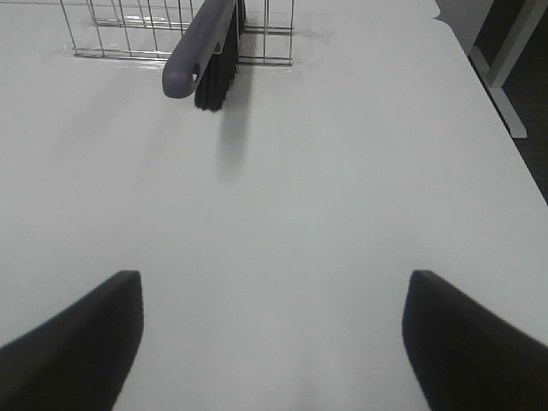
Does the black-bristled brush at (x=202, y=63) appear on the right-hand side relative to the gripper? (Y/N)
N
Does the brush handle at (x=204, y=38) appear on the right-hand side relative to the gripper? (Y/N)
N
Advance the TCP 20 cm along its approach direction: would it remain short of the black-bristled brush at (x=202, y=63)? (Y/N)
Y
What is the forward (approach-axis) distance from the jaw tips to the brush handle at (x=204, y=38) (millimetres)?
317
